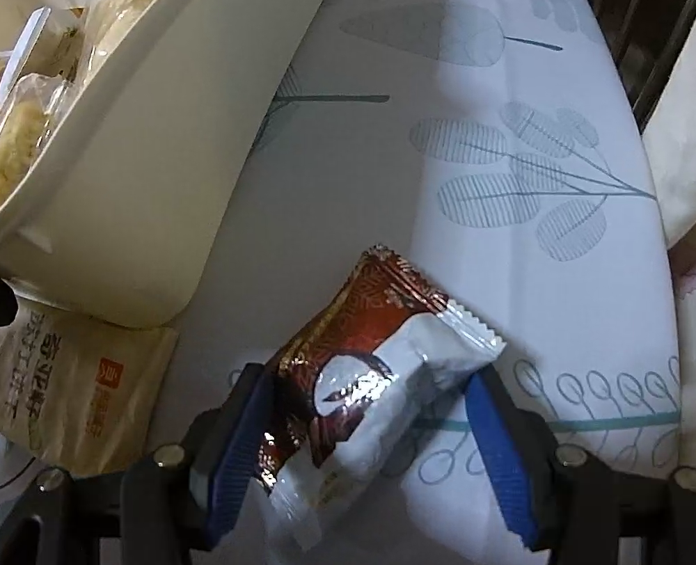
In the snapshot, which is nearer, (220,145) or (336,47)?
(220,145)

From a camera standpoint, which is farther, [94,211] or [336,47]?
[336,47]

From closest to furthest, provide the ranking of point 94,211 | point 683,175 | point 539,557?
point 94,211
point 539,557
point 683,175

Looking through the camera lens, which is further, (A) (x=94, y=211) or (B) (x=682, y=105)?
(B) (x=682, y=105)

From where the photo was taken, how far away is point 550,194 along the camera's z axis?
0.487 feet

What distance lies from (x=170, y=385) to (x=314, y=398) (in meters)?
0.055

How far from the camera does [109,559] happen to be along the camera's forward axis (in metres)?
0.114

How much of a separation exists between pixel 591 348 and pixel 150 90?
0.153 m

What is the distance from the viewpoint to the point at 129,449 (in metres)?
0.121

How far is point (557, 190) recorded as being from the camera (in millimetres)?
149

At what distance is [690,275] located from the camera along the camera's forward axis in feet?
0.590

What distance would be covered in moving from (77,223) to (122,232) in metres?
0.018

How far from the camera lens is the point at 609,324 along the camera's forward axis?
128 mm

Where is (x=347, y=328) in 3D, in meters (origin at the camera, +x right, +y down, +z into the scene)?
(0.000, 0.013, 0.126)

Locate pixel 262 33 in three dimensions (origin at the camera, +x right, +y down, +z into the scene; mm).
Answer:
(-34, -96, 143)

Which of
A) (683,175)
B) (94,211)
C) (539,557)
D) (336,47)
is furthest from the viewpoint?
(336,47)

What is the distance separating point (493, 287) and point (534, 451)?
0.226 feet

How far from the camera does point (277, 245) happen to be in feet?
0.498

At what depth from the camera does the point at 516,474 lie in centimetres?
7.8

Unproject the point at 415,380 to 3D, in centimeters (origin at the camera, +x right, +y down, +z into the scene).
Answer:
(1.9, 2.7, 11.5)

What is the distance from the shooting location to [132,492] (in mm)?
66

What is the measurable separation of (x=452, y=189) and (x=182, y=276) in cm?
10.1

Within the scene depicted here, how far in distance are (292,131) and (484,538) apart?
16.8 cm
